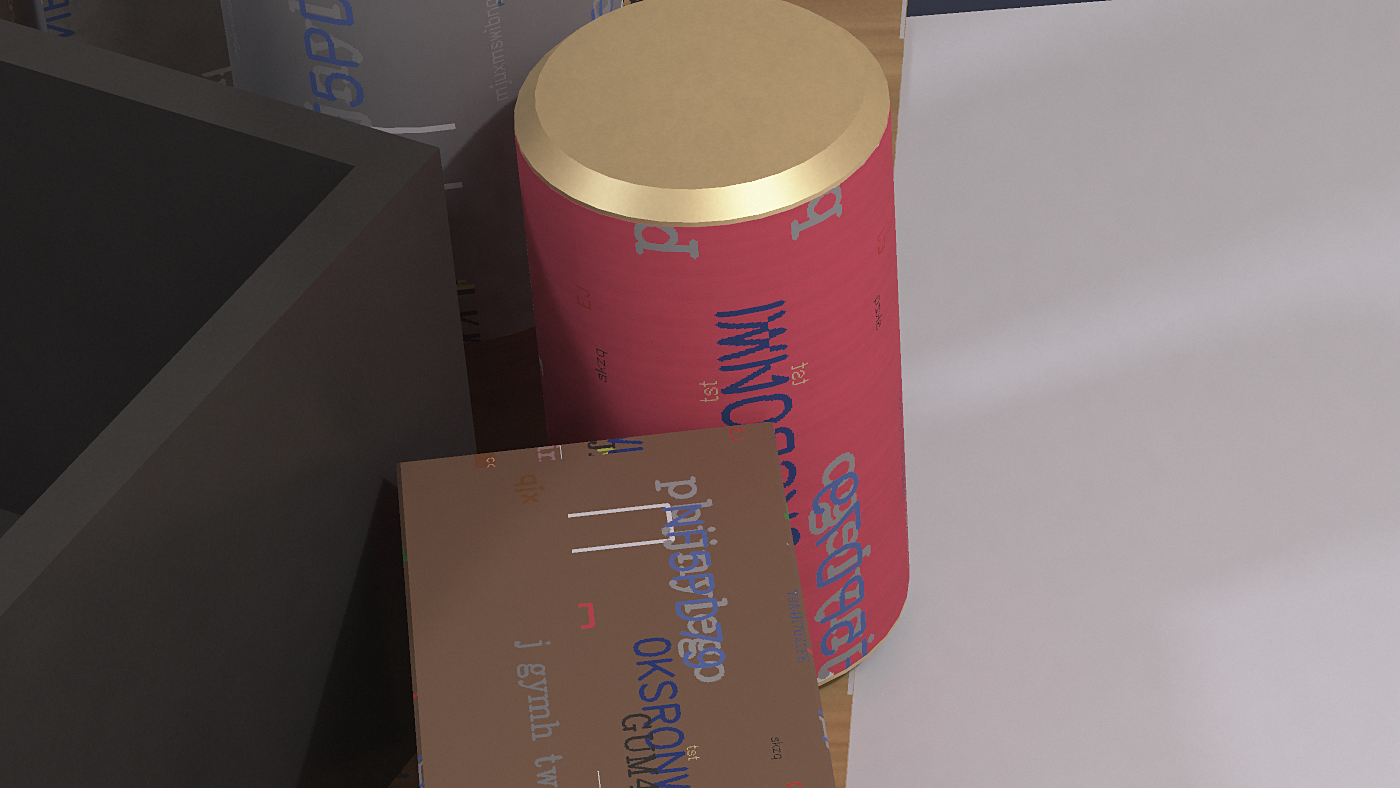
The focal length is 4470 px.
Input: The surface at x=122, y=652 from the can at x=730, y=269, distance in centimetres?
Output: 12.4 centimeters.
Input: Along the viewing direction, how far away is the can at x=730, y=269 in centimetres?
Output: 76.5 centimeters.
Input: depth from camera for the surface at x=651, y=77
(Unit: centimetres)
Output: 78.3 centimeters.
Input: Please tell me the depth of the surface at x=160, y=48 as seen from the camera. (Unit: centimetres)
Output: 90.8 centimeters.
